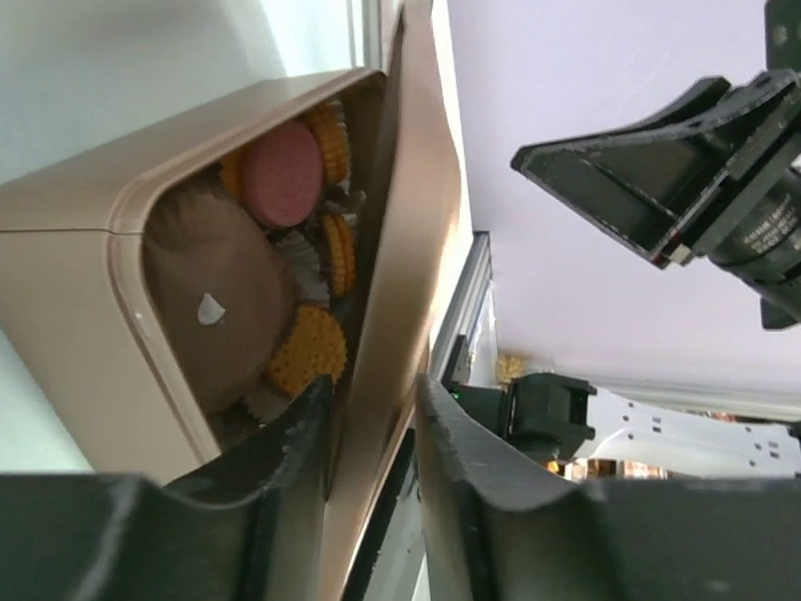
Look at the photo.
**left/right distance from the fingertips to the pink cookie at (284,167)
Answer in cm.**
Left 3.7 centimeters

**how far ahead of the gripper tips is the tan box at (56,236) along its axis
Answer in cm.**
Around 1.2 centimeters

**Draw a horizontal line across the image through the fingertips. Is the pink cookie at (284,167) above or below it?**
Above

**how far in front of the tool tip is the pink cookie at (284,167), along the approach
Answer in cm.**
Around 10.7 centimeters

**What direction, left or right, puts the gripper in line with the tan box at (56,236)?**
Left

